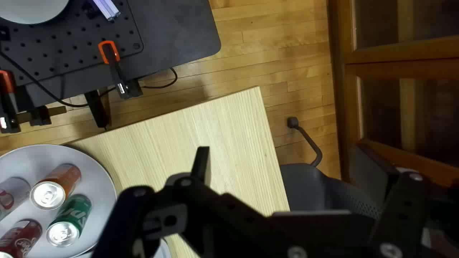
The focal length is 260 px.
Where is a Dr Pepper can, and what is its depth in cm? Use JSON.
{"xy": [22, 236], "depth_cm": 50.9}
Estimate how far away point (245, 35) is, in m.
1.325
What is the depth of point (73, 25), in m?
0.471
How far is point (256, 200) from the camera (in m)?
0.691
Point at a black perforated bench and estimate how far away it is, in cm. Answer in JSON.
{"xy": [172, 32], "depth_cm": 52.0}
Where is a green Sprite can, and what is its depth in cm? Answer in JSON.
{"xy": [69, 220], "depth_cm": 48.3}
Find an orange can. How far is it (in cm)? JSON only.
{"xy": [56, 186], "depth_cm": 46.5}
